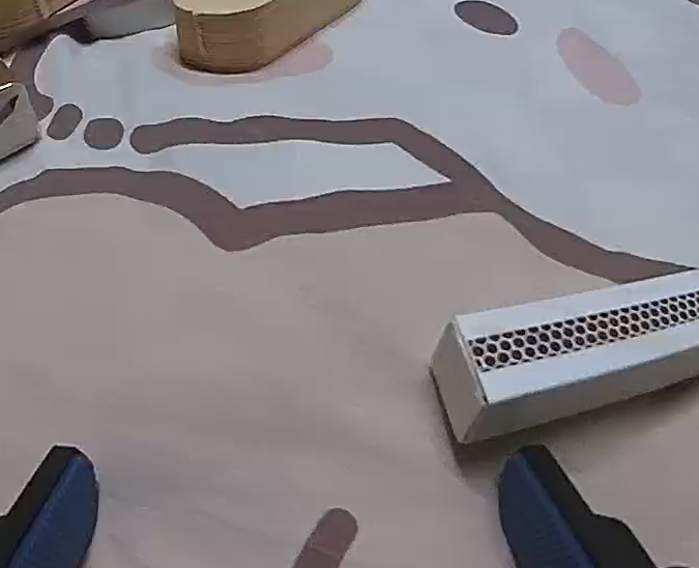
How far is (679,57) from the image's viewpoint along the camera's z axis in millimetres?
228

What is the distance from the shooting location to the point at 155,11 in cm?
21.5

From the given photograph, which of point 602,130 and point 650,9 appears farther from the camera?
point 650,9

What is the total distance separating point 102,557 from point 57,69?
0.16 metres

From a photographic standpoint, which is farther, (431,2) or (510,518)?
(431,2)

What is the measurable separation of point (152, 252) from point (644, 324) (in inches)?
4.32

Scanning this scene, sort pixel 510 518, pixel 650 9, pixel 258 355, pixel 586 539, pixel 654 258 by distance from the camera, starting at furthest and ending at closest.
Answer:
pixel 650 9
pixel 654 258
pixel 258 355
pixel 510 518
pixel 586 539

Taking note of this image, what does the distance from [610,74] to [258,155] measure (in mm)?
134

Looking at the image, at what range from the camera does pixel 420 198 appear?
0.530 ft

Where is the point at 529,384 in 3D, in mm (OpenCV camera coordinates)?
(32, 17, 108)

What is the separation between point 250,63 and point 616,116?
0.12m

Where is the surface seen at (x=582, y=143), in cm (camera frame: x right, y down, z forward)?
(7.2, -4.3, 18.3)

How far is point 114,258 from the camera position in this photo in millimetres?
143

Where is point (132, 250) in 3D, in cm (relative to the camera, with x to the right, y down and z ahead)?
(-5.1, -0.8, 14.5)

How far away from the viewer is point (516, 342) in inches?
4.45

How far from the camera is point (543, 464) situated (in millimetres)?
105

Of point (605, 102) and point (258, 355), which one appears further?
point (605, 102)

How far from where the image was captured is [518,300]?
0.14 m

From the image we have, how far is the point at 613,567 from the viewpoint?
0.08 metres

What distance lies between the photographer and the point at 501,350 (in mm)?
112

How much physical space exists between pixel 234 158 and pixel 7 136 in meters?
0.07

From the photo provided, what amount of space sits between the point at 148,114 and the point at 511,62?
12.2cm

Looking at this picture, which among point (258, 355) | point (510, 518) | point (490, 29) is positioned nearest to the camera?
point (510, 518)
